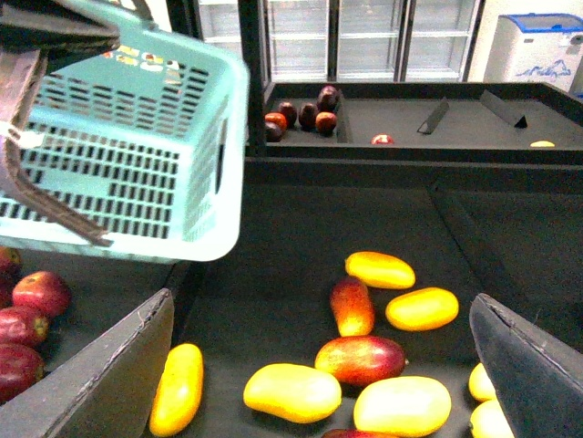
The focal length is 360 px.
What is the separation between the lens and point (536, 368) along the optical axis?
0.255 ft

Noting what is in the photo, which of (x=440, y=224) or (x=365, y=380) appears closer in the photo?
(x=365, y=380)

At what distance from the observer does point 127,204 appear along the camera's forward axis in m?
0.56

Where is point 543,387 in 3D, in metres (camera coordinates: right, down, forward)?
(0.053, 0.035, 0.076)

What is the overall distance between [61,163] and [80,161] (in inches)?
1.00

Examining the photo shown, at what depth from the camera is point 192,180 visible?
58.5cm

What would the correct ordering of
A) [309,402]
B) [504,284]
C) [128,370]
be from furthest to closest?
[504,284], [309,402], [128,370]

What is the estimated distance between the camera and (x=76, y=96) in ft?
1.79

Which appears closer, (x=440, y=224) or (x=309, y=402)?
(x=309, y=402)

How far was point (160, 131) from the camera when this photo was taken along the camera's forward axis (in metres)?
0.60

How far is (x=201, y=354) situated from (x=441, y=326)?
0.38 m

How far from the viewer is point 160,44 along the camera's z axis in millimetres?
481

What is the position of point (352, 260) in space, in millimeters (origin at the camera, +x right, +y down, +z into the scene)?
(114, 69, 678)

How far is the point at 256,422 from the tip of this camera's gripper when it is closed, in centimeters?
42.9

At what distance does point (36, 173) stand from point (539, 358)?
61.8 cm

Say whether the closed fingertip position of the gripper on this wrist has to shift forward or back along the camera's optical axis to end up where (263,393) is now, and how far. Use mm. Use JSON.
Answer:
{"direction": "forward", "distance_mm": 351}

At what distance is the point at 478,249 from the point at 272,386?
1.644ft

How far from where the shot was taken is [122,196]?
567 millimetres

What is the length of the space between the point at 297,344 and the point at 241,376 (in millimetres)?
95

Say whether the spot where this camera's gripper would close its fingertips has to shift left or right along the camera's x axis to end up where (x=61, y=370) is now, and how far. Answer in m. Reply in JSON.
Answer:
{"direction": "left", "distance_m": 0.052}

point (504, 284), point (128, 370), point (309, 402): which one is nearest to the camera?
point (128, 370)

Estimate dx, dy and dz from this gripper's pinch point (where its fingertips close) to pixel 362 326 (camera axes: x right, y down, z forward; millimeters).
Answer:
(99, 134, 451)

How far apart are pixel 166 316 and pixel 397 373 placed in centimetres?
47.0

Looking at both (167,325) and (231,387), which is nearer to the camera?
(167,325)

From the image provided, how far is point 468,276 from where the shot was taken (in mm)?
678

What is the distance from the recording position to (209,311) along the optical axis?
24.21 inches

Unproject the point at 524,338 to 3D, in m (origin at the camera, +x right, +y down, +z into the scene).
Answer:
(0.052, 0.026, 0.081)
